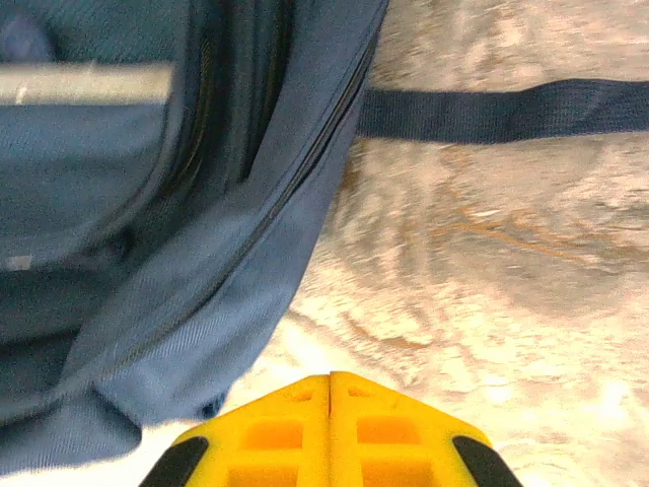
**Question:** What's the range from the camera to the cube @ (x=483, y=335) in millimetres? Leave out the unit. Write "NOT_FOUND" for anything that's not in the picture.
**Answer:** NOT_FOUND

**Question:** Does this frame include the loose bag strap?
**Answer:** Yep.

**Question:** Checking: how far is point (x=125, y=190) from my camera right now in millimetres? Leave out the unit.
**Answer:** 179

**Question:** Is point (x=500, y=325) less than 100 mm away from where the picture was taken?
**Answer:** Nope.

